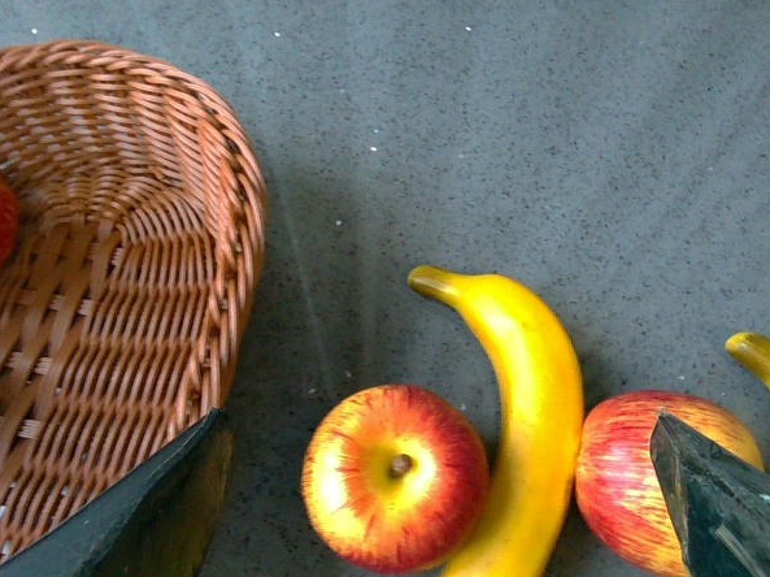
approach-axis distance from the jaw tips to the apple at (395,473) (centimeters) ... 6.1
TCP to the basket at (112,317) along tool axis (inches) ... 5.8
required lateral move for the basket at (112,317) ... left
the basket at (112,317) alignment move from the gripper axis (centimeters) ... left by 14.9 / down by 6.0
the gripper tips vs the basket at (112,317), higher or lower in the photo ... lower
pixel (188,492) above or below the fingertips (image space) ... below
